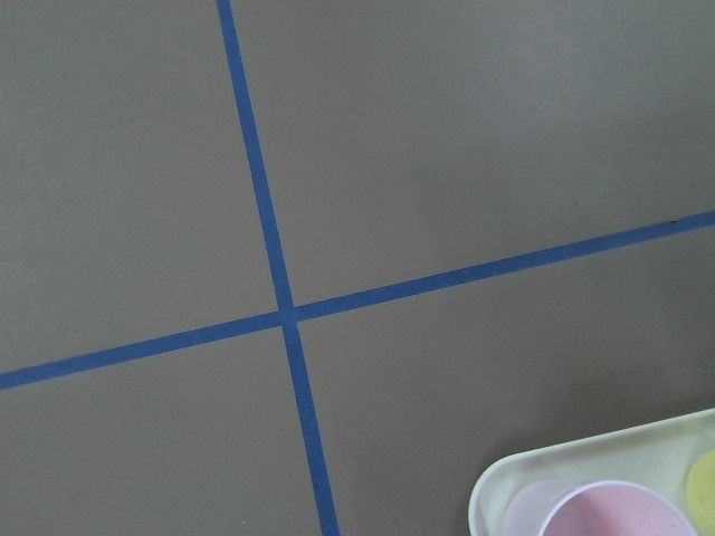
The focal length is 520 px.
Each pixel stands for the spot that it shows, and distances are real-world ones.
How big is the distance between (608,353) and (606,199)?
10.5 cm

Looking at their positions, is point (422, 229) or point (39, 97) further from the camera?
point (39, 97)

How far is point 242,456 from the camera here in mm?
310

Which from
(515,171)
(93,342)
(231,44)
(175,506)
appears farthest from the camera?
(231,44)

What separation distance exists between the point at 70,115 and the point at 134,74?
53 millimetres

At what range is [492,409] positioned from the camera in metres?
0.32

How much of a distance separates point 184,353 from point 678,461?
30.7cm

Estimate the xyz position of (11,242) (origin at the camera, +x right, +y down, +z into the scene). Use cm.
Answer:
(-22.9, -1.9, 34.3)

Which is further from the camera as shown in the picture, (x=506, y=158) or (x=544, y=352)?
(x=506, y=158)

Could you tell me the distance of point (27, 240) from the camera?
343mm

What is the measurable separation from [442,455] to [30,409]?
0.826 feet

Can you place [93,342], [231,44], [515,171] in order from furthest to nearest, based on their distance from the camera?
1. [231,44]
2. [515,171]
3. [93,342]

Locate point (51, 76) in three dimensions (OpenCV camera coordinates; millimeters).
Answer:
(-222, -141, 375)

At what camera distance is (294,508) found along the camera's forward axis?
30.3 cm

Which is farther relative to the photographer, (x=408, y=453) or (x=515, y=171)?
(x=515, y=171)

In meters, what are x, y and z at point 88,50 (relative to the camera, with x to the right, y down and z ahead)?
(-0.198, -0.162, 0.381)

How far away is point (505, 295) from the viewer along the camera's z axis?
337 millimetres

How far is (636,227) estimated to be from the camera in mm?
349

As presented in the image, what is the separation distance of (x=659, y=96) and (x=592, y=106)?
0.05 m

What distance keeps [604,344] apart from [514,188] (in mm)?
118

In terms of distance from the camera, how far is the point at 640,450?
311 millimetres

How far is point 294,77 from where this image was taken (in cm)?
37.7

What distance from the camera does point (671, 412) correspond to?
0.32 m
